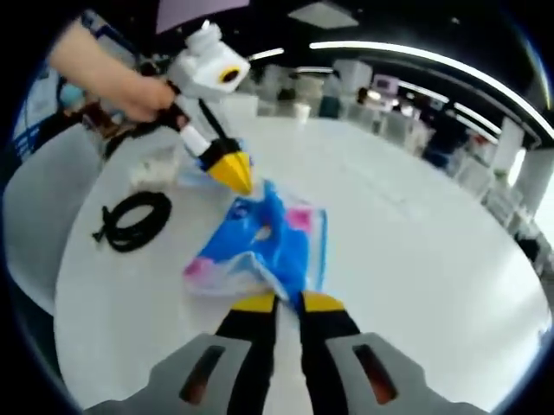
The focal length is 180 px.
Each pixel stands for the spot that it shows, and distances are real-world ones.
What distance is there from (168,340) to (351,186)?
0.354 m

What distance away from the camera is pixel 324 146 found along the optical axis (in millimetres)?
506

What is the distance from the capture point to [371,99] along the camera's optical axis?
279.5 centimetres

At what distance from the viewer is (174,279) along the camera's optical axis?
0.144m

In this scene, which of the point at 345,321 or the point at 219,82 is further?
the point at 219,82

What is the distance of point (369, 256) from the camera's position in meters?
0.199

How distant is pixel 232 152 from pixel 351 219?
180mm

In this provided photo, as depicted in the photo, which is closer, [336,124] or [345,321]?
[345,321]

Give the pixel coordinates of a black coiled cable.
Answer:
(135, 220)

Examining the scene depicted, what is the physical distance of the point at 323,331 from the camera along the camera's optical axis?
6.4cm

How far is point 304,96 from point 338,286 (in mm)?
4835

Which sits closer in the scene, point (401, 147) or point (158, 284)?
point (158, 284)

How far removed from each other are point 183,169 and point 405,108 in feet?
12.236

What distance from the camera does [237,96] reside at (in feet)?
5.718

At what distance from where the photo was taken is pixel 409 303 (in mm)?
147

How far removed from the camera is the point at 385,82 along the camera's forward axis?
2.375 m

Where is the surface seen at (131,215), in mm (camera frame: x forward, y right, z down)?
(195, -220, 6)

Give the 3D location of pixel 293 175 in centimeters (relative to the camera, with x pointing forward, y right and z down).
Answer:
(33.3, 1.6, -6.7)
